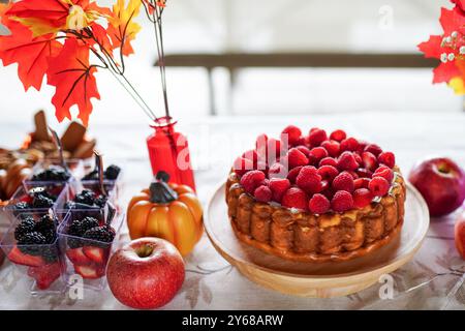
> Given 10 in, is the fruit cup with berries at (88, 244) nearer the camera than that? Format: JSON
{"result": false}
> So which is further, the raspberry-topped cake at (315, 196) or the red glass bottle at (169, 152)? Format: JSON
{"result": "red glass bottle"}
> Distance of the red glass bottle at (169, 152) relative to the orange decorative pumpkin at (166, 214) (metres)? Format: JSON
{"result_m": 0.090}
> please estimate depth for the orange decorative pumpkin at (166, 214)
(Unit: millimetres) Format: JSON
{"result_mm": 840}
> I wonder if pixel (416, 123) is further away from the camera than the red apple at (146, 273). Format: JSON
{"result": true}
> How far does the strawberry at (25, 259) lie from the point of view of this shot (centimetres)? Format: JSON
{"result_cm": 79.1}
